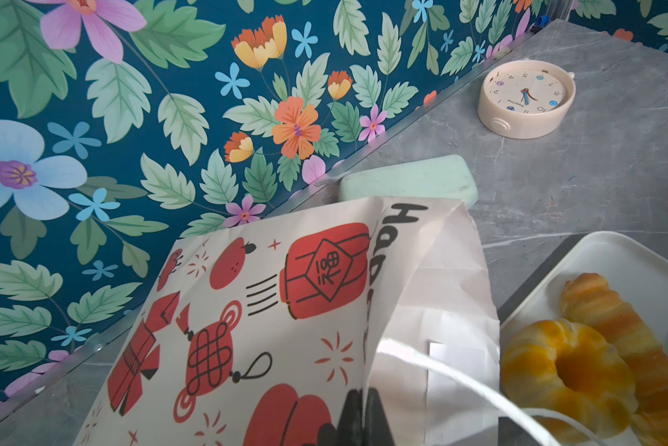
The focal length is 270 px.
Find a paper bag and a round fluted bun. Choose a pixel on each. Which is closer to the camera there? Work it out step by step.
Paper bag: at (275, 301), depth ≈ 14.8 cm
Round fluted bun: at (565, 372), depth ≈ 23.0 cm
Depths: 14.8 < 23.0
Answer: paper bag
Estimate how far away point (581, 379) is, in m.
0.220
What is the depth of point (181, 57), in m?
0.260
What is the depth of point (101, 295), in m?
0.344
